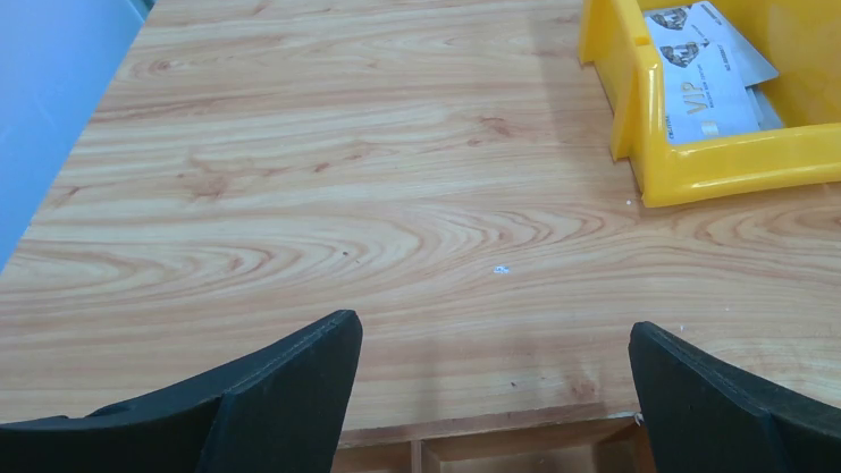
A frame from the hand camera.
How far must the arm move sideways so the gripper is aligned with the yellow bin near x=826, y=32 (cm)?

Right: 17.2cm.

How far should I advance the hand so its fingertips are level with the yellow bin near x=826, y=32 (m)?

0.176m.

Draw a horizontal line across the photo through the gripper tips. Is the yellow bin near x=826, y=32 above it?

Yes.

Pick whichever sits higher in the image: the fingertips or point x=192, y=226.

Point x=192, y=226.

